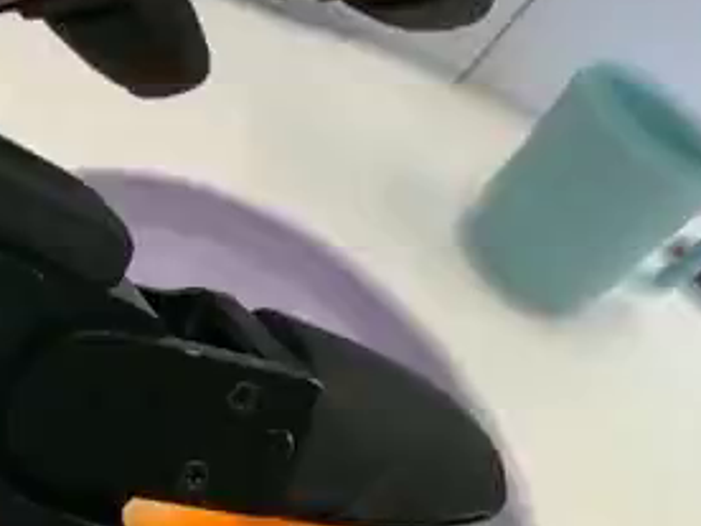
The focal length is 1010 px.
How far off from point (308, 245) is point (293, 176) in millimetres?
80

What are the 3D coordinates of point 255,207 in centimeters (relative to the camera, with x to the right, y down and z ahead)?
(-3.1, -1.9, 32.5)

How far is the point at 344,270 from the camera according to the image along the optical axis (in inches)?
13.44

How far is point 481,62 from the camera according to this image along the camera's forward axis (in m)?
0.563

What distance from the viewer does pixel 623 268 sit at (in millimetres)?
429

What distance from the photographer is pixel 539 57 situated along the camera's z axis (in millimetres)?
559

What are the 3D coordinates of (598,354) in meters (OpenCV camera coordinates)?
(0.104, 0.038, 0.435)

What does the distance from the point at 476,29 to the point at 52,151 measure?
28.1cm

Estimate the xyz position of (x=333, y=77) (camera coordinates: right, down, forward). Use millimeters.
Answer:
(-8, -91, 484)

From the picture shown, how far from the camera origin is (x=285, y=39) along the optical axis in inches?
19.04

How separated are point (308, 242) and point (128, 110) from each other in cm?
9.9

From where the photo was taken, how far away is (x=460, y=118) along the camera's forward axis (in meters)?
0.526

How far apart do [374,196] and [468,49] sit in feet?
0.546

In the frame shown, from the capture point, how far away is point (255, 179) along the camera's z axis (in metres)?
0.393

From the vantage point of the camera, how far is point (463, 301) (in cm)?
41.1

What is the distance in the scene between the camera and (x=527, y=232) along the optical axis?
0.431 meters
